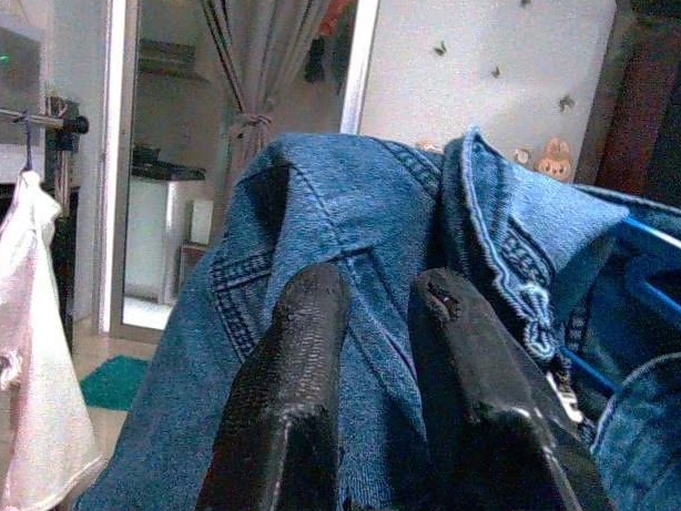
What's the distance between pixel (597, 339) and pixel (434, 306)?
[A] 228 mm
[B] 918 mm
[C] 458 mm
[D] 114 mm
-> D
please estimate depth for pixel (496, 265)
[A] 92 mm
[B] 131 mm
[C] 65 mm
-> B
Order pixel (463, 191) and pixel (420, 330) by distance to the camera: which is closest?
[A] pixel (420, 330)
[B] pixel (463, 191)
-> A
Between pixel (434, 306) and pixel (338, 196), which is nearer the lens?
[A] pixel (338, 196)
[B] pixel (434, 306)
-> B
Depth estimate for pixel (597, 339), please.
[A] 106 mm
[B] 70 mm
[C] 161 mm
-> C
what is distance of pixel (374, 248) to the camera
[A] 74 mm
[B] 137 mm
-> B
